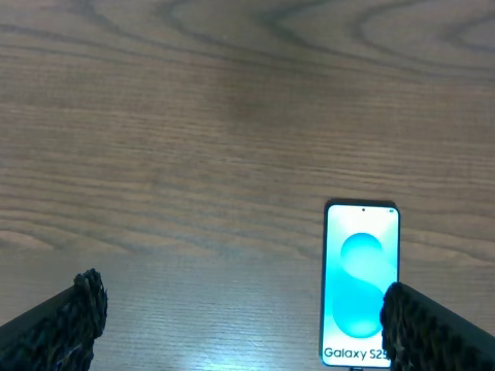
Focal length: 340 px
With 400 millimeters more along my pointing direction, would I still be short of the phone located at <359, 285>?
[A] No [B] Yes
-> [A]
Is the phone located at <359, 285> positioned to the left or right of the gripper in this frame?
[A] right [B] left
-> [A]
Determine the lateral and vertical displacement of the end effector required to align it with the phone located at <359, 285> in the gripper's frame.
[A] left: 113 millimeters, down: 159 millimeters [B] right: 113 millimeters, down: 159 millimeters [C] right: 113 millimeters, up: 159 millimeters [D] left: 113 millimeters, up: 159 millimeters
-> [B]
